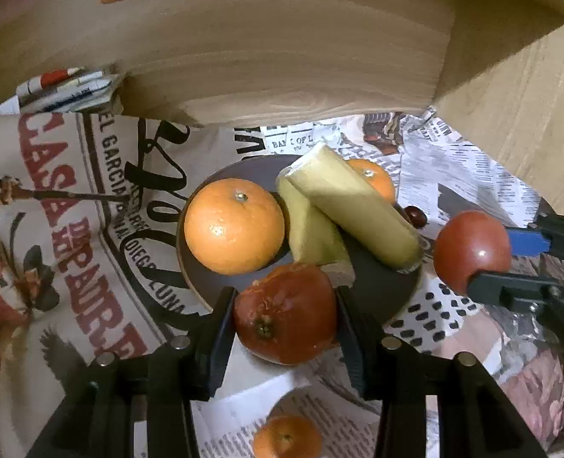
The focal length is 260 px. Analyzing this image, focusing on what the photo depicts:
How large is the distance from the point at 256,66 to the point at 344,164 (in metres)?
0.20

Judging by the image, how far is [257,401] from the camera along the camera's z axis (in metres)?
0.13

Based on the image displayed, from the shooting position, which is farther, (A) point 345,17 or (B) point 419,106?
(B) point 419,106

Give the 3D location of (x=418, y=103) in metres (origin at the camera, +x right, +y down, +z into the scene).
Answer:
(0.253, -0.234, 0.397)

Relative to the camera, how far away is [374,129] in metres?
0.39

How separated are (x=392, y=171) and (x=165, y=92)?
0.987 ft

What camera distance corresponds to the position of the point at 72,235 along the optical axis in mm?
161

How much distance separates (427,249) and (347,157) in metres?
0.17

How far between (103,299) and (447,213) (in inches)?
13.89

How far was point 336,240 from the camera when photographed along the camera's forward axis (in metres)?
0.17

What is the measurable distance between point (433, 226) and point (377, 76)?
24.8 centimetres

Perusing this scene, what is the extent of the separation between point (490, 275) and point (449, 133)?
41.3cm

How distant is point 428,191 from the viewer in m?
0.28

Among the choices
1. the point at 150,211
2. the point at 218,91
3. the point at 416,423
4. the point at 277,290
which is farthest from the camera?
the point at 218,91

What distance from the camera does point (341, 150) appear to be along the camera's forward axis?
349 mm

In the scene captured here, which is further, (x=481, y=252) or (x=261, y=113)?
(x=261, y=113)

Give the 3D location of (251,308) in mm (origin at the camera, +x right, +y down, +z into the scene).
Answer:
(-12, 30, 96)

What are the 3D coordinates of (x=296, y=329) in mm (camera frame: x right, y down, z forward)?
(5, 37, 91)

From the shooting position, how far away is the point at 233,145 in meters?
0.30

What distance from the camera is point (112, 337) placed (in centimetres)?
14.1

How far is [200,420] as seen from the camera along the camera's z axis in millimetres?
116

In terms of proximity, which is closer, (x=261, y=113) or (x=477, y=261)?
(x=477, y=261)

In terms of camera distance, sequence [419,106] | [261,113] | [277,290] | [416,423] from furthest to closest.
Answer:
1. [419,106]
2. [261,113]
3. [277,290]
4. [416,423]
